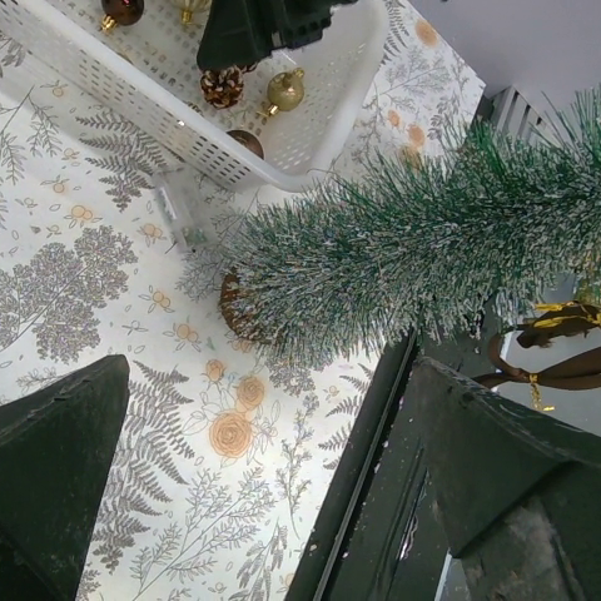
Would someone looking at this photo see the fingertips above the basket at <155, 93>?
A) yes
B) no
B)

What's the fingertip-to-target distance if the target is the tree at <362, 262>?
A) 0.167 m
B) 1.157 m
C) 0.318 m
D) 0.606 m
A)

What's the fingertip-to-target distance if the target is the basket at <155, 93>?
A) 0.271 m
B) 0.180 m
A)

